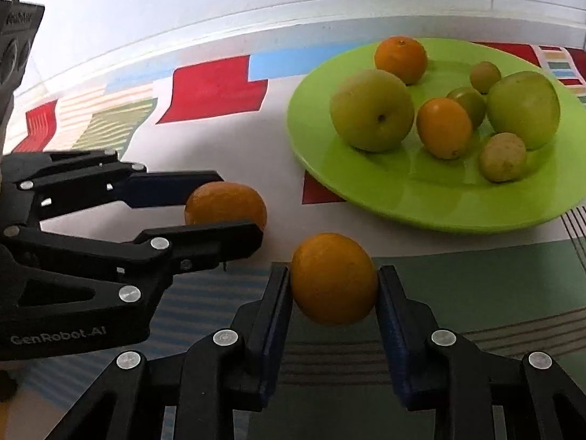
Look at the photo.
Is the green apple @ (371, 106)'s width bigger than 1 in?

yes

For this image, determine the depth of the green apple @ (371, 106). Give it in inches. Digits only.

6.9

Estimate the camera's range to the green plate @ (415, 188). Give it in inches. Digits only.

6.6

